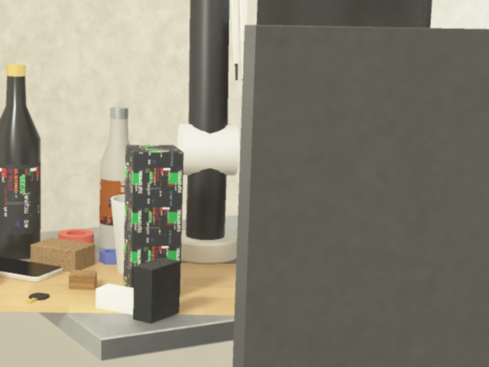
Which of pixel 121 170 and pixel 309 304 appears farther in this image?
pixel 121 170

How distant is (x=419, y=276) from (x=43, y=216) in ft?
12.690

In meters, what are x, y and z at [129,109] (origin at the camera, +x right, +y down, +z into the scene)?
(-0.475, -0.304, 4.475)

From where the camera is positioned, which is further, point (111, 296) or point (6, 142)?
point (6, 142)

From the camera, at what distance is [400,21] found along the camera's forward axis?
1.626 metres

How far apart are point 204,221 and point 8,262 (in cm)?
30.8

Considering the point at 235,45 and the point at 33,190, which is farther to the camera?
the point at 33,190

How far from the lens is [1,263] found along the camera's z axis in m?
1.635

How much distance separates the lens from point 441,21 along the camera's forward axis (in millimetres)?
3683

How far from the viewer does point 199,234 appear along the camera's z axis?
1.716 metres

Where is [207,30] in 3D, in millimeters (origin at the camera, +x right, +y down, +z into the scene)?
(-57, -236, 1681)

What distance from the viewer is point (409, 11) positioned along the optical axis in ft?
5.262

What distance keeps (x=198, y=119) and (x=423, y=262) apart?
663 mm

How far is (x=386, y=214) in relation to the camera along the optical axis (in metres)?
1.071

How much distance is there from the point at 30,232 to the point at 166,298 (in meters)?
0.374

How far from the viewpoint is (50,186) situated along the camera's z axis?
4774 mm

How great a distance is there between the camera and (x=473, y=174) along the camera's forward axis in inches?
44.19
